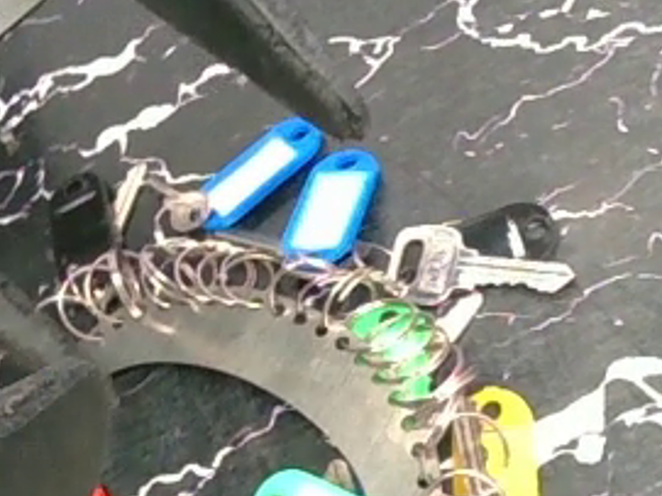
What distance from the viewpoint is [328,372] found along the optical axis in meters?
0.29

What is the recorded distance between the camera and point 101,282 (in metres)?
0.33

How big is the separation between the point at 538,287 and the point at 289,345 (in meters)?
0.07

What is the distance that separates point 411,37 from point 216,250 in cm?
10.0

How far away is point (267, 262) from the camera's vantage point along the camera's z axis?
12.10 inches

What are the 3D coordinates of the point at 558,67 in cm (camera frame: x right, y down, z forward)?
(7.2, -5.7, 32.8)

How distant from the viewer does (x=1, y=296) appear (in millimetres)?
181

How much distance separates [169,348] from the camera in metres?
0.32

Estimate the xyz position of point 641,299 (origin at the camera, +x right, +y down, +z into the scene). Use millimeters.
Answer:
(85, 14, 281)

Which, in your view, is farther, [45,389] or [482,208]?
[482,208]

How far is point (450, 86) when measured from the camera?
13.32 inches

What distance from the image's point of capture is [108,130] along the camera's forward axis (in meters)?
0.38

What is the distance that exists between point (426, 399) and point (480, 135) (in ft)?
0.30

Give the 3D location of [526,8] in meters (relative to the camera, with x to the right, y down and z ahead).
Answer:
(0.065, -0.078, 0.344)

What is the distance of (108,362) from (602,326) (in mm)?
148

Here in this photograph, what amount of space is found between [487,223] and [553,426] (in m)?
0.07

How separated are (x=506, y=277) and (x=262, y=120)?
0.11m

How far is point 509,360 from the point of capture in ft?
0.94

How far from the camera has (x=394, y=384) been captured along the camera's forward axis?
280 mm
